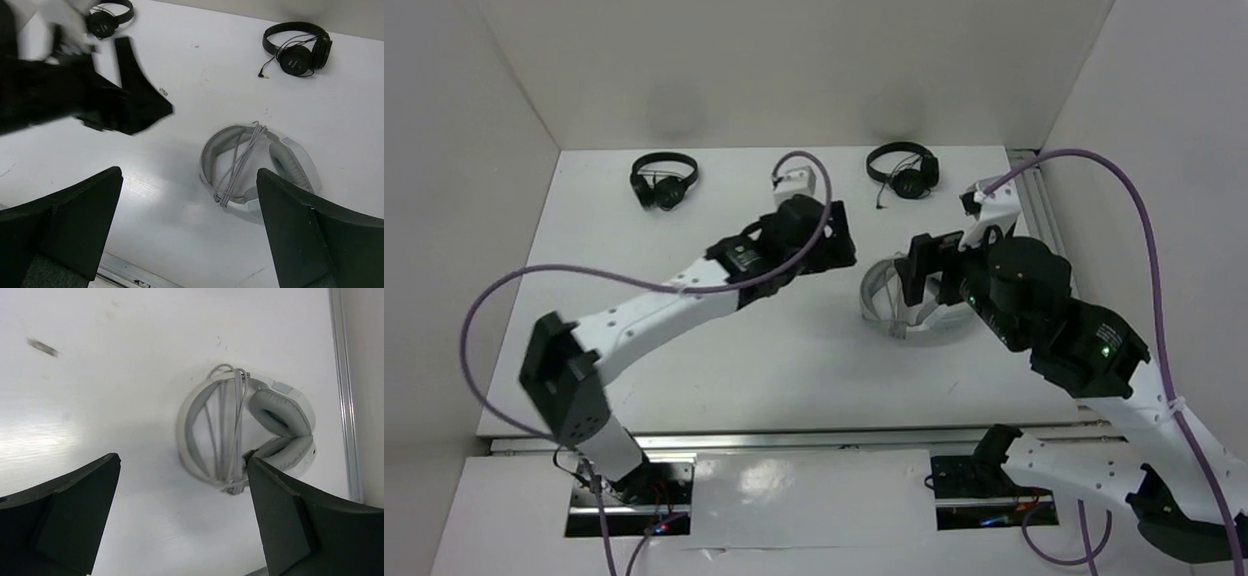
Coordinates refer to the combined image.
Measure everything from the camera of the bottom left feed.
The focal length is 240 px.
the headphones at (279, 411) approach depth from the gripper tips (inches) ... 7
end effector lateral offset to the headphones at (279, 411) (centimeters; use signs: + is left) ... -13
